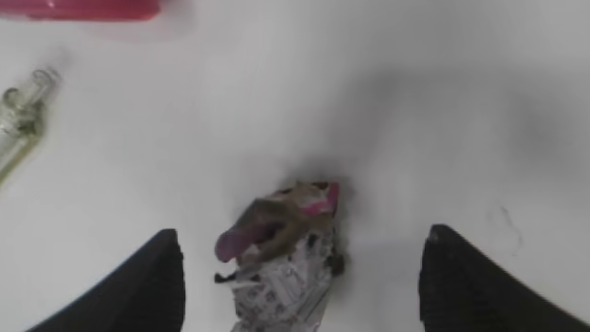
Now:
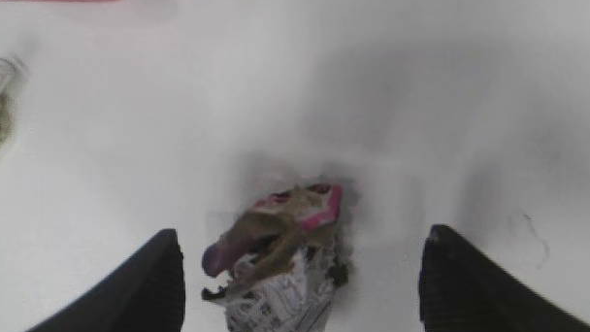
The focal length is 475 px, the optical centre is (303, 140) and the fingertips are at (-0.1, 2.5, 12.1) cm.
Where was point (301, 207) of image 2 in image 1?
[303, 196]
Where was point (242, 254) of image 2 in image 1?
[249, 245]
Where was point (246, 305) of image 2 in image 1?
[253, 292]
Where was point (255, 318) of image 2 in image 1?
[260, 305]
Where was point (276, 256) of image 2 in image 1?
[280, 242]
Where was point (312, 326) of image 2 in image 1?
[313, 311]
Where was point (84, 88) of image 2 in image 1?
[112, 96]
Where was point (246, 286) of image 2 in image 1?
[254, 268]
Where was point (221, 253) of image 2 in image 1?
[233, 238]
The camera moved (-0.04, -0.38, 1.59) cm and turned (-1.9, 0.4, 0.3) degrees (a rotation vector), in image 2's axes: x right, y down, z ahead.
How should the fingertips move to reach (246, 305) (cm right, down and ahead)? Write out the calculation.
Match in image 1: (253, 292)
Lens distortion: small
Without the rotation = (253, 292) rotated by (1.9, -0.4, -0.3) degrees = (251, 275)
Shift in y = 275 - 305 = -30 px
Pixels from centre = 275 - 140 = 135 px
Depth = (focal length × move down - pixels from centre × move ahead) / shift = (475 × (-0.38) - 135 × 1.59) / (-30) = (-180.5 - 214.65) / (-30) = -395.15 / (-30) = 13.2 cm
Right of the camera = (x - centre x) × depth / focal length = (246 - 303) × 13.2 / 475 = -1.6 cm
Down from the camera = (y - centre y) × depth / focal length = (305 - 140) × 13.2 / 475 = 4.6 cm
From the fingertips = (right, down, depth) - fingertips = (-1.6, 4.6, 13.2) - (-0.1, 2.5, 12.1) = (-1.5, 2.1, 1.1) cm
Is that point where the fingertips would close? no
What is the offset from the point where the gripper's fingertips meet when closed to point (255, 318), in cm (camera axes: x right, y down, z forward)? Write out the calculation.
Match in image 1: (260, 305)
Lens distortion: small
Without the rotation = (260, 305) rotated by (1.9, -0.4, -0.3) degrees = (258, 288)
Shift in y = 288 - 318 = -30 px
Pixels from centre = 288 - 140 = 148 px
Depth = (focal length × move down - pixels from centre × move ahead) / shift = (475 × (-0.38) - 148 × 1.59) / (-30) = (-180.5 - 235.32) / (-30) = -415.82 / (-30) = 13.9 cm
Right of the camera = (x - centre x) × depth / focal length = (255 - 303) × 13.9 / 475 = -1.4 cm
Down from the camera = (y - centre y) × depth / focal length = (318 - 140) × 13.9 / 475 = 5.2 cm
From the fingertips = (right, down, depth) - fingertips = (-1.4, 5.2, 13.9) - (-0.1, 2.5, 12.1) = (-1.3, 2.7, 1.8) cm
Is that point where the fingertips would close? no
